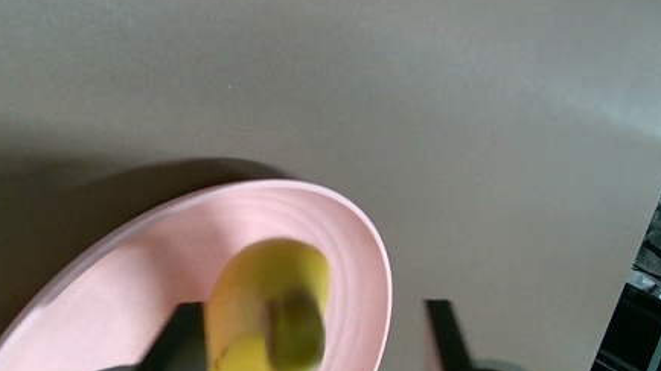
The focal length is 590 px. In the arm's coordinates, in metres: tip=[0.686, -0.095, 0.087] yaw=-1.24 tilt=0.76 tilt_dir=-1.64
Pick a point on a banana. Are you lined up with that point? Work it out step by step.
Banana: at (244, 356)
Going straight down, the gripper lands at: (269, 290)
Error right in the picture ≈ -0.011 m
Error up in the picture ≈ -0.017 m
Picture right, in the arm's axes = (cos(yaw), sin(yaw)) = (cos(-1.24), sin(-1.24)) = (0.325, -0.946)
Picture up, in the arm's axes = (-sin(yaw), cos(yaw)) = (0.946, 0.325)
Move = error right × picture right + error up × picture up = -0.011 × (0.325, -0.946) + (-0.017) × (0.946, 0.325) = (-0.020, 0.005) m
Goal = tip + move = (0.686, -0.095) + (-0.020, 0.005) = (0.666, -0.090) m
Length of the move = √((-0.020)² + 0.005²) = 0.021 m
Lined up (within 0.02 m)? 0.021 ≥ 0.02, so no
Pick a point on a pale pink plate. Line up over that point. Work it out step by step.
Pale pink plate: at (105, 279)
Going straight down, the gripper lands at: (269, 290)
Error right in the picture ≈ -0.031 m
Error up in the picture ≈ -0.010 m
Picture right, in the arm's axes = (cos(yaw), sin(yaw)) = (cos(-1.24), sin(-1.24)) = (0.325, -0.946)
Picture up, in the arm's axes = (-sin(yaw), cos(yaw)) = (0.946, 0.325)
Move = error right × picture right + error up × picture up = -0.031 × (0.325, -0.946) + (-0.010) × (0.946, 0.325) = (-0.020, 0.026) m
Goal = tip + move = (0.686, -0.095) + (-0.020, 0.026) = (0.666, -0.069) m
Length of the move = √((-0.020)² + 0.026²) = 0.033 m
Lined up to begin with (within 0.02 m)? 0.033 ≥ 0.02, so no
